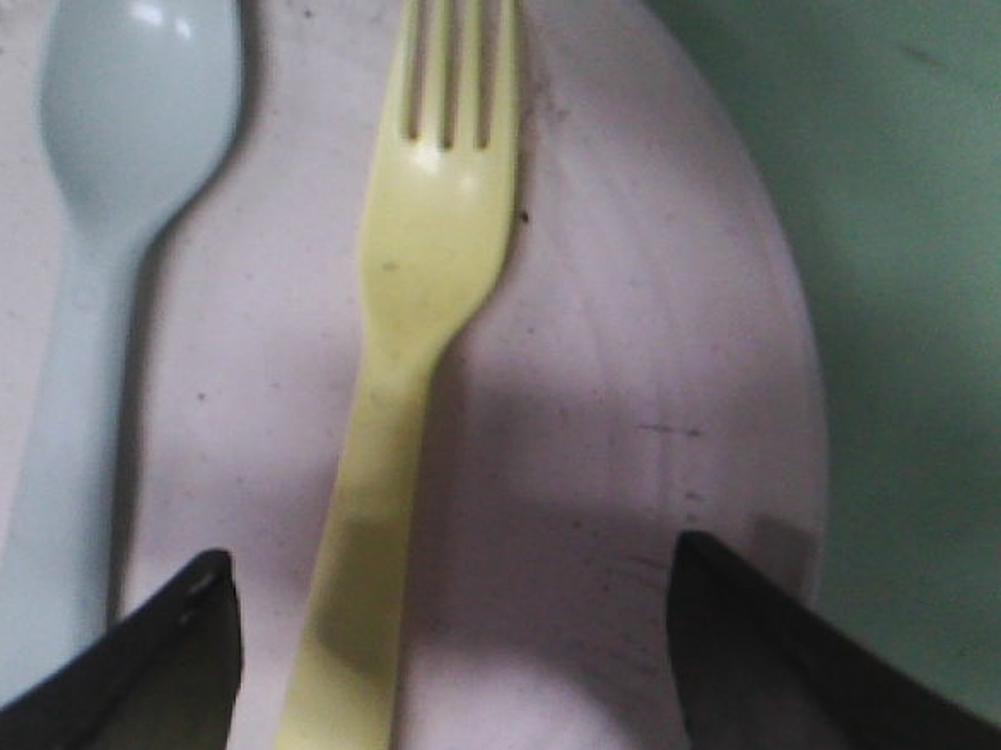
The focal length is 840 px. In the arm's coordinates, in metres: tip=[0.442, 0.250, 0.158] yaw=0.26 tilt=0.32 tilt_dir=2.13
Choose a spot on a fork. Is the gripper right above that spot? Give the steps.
Fork: pixel (441, 195)
Going straight down, the gripper lands at: (486, 548)
Offset right in the picture ~ -0.005 m
Offset up in the picture ~ 0.060 m
Picture right, in the arm's axes = (cos(yaw), sin(yaw)) = (cos(0.26), sin(0.26)) = (0.966, 0.257)
Picture up, in the arm's axes = (-sin(yaw), cos(yaw)) = (-0.257, 0.966)
Move = offset right * picture right + offset up * picture up = -0.005 * (0.966, 0.257) + 0.060 * (-0.257, 0.966) = (-0.020, 0.057) m
Goal = tip + move = (0.442, 0.250) + (-0.020, 0.057) = (0.422, 0.307) m
Length of the move = sqrt((-0.020)**2 + 0.057**2) = 0.060 m
Lined up (within 0.02 m)? 0.060 >= 0.02, so no
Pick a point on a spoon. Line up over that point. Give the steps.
Spoon: pixel (140, 84)
Going straight down, the gripper lands at: (486, 548)
Offset right in the picture ~ -0.052 m
Offset up in the picture ~ 0.078 m
Picture right, in the arm's axes = (cos(yaw), sin(yaw)) = (cos(0.26), sin(0.26)) = (0.966, 0.257)
Picture up, in the arm's axes = (-sin(yaw), cos(yaw)) = (-0.257, 0.966)
Move = offset right * picture right + offset up * picture up = -0.052 * (0.966, 0.257) + 0.078 * (-0.257, 0.966) = (-0.070, 0.062) m
Goal = tip + move = (0.442, 0.250) + (-0.070, 0.062) = (0.372, 0.312) m
Length of the move = sqrt((-0.070)**2 + 0.062**2) = 0.094 m
Lined up before moving (within 0.02 m)? 0.094 >= 0.02, so no
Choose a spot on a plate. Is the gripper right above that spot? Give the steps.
Plate: pixel (627, 397)
Going straight down, the gripper lands at: (486, 548)
Offset right in the picture ~ 0.025 m
Offset up in the picture ~ 0.027 m
Picture right, in the arm's axes = (cos(yaw), sin(yaw)) = (cos(0.26), sin(0.26)) = (0.966, 0.257)
Picture up, in the arm's axes = (-sin(yaw), cos(yaw)) = (-0.257, 0.966)
Move = offset right * picture right + offset up * picture up = 0.025 * (0.966, 0.257) + 0.027 * (-0.257, 0.966) = (0.017, 0.033) m
Goal = tip + move = (0.442, 0.250) + (0.017, 0.033) = (0.459, 0.283) m
Length of the move = sqrt(0.017**2 + 0.033**2) = 0.037 m
Lined up (within 0.02 m)? 0.037 >= 0.02, so no
